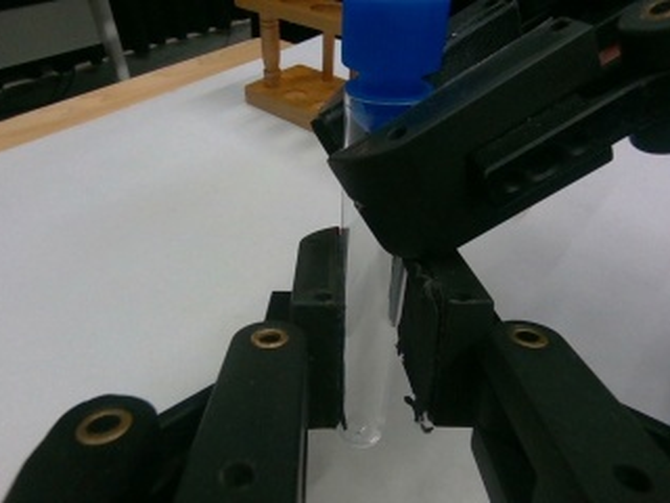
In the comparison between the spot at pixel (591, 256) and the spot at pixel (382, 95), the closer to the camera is the spot at pixel (382, 95).
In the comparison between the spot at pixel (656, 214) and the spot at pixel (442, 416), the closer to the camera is the spot at pixel (442, 416).
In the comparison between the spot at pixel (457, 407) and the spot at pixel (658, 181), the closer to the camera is the spot at pixel (457, 407).
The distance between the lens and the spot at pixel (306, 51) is 19.0 in.
